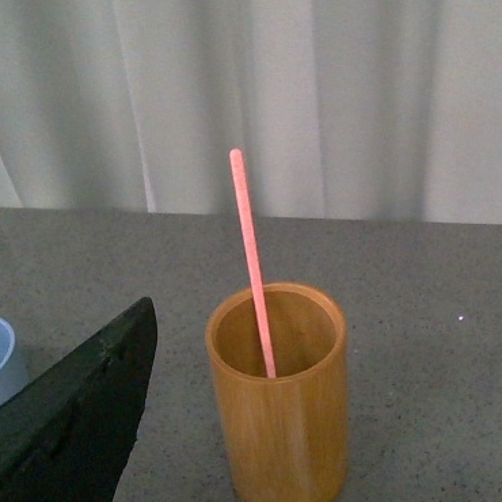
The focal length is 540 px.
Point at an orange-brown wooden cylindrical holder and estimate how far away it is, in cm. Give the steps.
Pixel: (285, 422)
Endpoints: (217, 399), (346, 395)
Size in pixels = sqrt((346 - 217)^2 + (399 - 395)^2) = 129 px
Real size ≈ 7.3 cm
Distance from the camera = focal length * real size / size in pixels = 540 * 7.3 / 129 = 30.6 cm
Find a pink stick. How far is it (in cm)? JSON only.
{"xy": [239, 178], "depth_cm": 30.0}
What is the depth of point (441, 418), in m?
0.405
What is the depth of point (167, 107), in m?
0.593
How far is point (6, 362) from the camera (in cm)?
32.8
